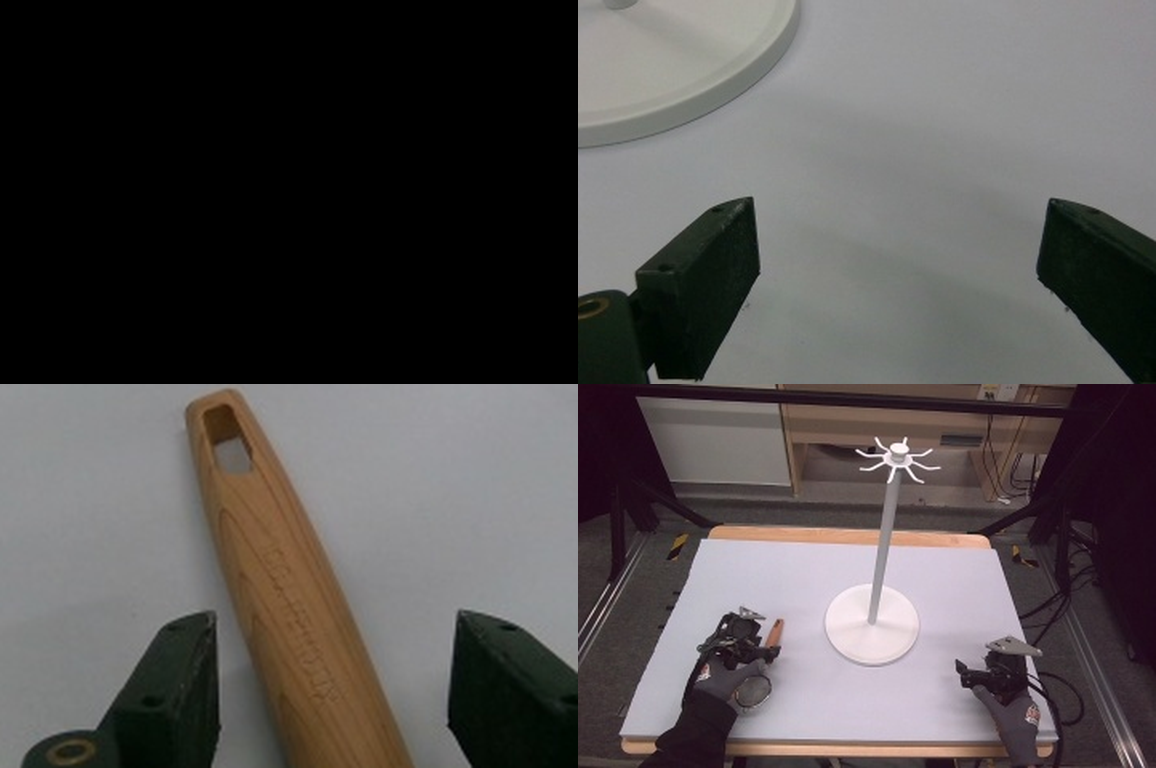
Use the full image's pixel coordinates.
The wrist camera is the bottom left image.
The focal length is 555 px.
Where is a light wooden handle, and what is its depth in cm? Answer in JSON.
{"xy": [298, 624], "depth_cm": 11.0}
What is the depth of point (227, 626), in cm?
13.3
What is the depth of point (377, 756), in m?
0.101
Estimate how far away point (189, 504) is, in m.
0.142
